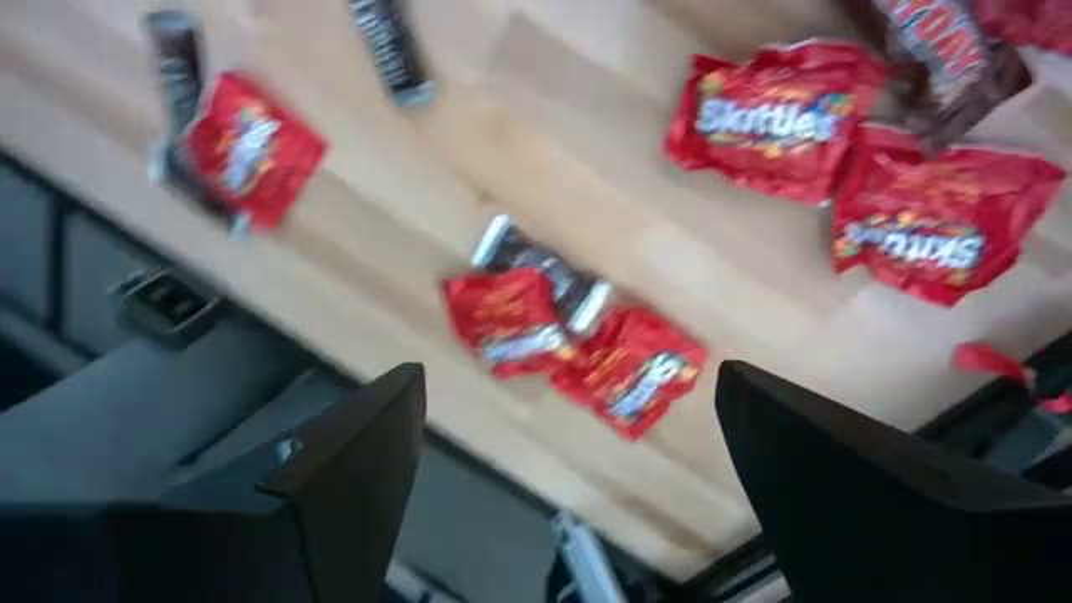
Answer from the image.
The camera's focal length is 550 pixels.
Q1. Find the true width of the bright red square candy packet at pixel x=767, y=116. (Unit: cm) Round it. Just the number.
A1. 7

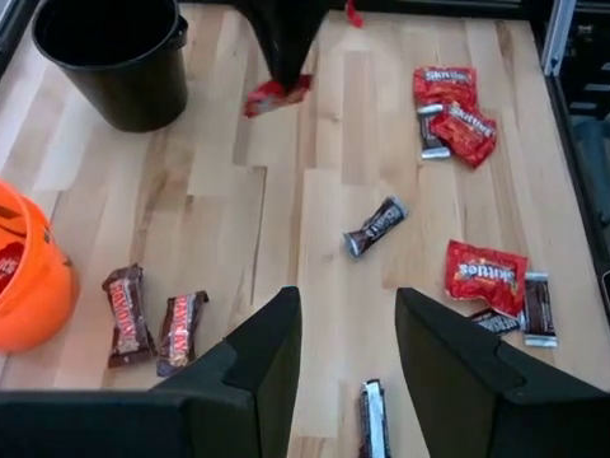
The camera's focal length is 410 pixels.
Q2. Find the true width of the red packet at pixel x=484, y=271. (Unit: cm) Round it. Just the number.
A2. 8

